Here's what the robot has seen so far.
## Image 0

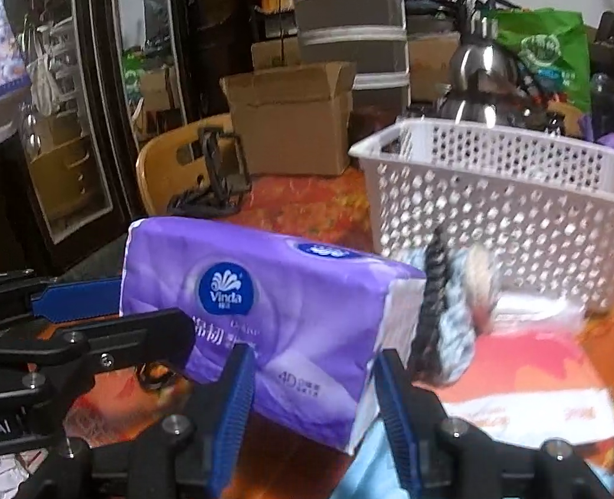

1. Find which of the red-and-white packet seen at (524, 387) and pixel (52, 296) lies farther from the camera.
the red-and-white packet seen at (524, 387)
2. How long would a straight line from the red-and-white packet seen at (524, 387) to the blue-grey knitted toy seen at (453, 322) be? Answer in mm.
roughly 62 mm
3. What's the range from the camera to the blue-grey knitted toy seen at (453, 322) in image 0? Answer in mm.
roughly 201 mm
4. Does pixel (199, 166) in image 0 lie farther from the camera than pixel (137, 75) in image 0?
no
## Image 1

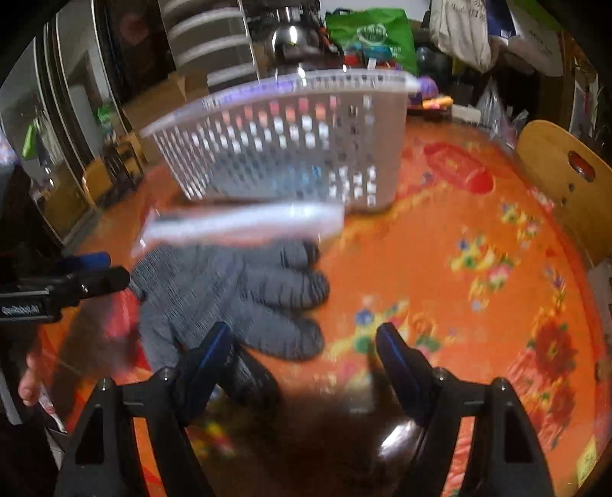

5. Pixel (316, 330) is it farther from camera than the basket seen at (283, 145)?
no
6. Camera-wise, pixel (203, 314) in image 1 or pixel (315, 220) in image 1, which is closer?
pixel (203, 314) in image 1
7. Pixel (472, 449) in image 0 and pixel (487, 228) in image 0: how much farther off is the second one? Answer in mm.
roughly 212 mm
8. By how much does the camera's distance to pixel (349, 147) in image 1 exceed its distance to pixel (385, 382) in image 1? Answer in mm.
roughly 39 mm
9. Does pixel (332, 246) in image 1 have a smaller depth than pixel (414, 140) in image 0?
yes
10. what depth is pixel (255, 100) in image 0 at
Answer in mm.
roughly 599 mm
